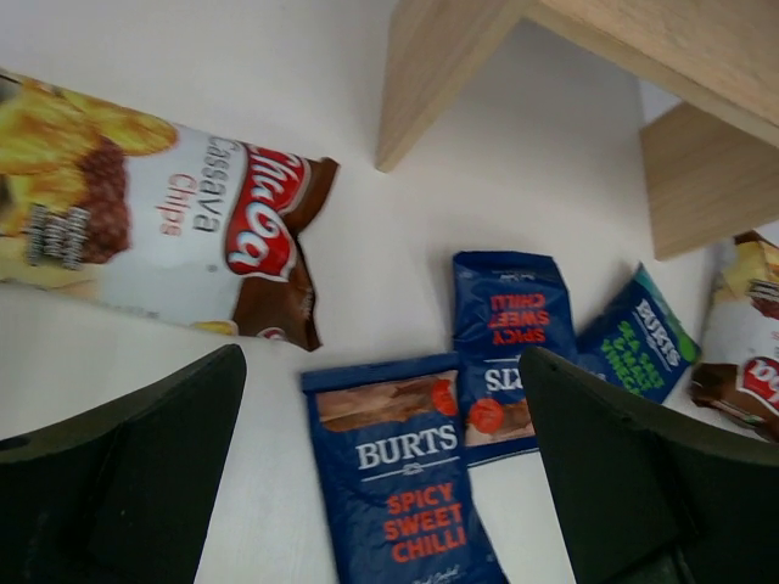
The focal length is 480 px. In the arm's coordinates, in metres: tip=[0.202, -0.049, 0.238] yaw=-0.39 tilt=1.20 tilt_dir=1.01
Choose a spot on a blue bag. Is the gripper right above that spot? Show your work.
Blue bag: pixel (637, 347)
Spot straight below the gripper: (257, 406)
Error right in the picture ≈ 0.378 m
Error up in the picture ≈ 0.073 m
Picture right, in the arm's axes = (cos(yaw), sin(yaw)) = (cos(-0.39), sin(-0.39)) = (0.925, -0.380)
Picture up, in the arm's axes = (-sin(yaw), cos(yaw)) = (0.380, 0.925)
Move = error right × picture right + error up × picture up = 0.378 × (0.925, -0.380) + 0.073 × (0.380, 0.925) = (0.377, -0.076) m
Target = tip + move = (0.202, -0.049) + (0.377, -0.076) = (0.579, -0.125) m
Distance to move = √(0.377² + (-0.076)²) = 0.385 m
Lined up (within 0.02 m)? 0.385 ≥ 0.02, so no
